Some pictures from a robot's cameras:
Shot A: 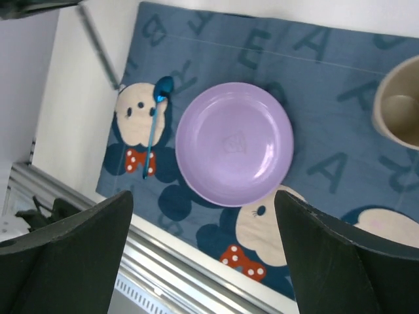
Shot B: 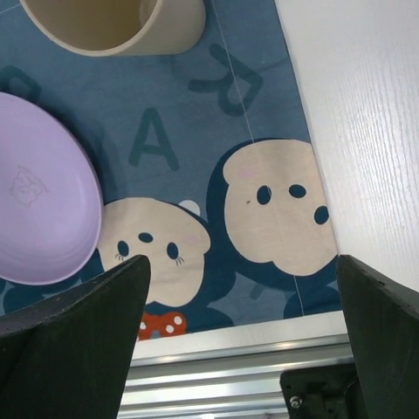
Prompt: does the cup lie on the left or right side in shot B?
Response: left

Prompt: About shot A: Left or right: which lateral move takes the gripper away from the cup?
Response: left

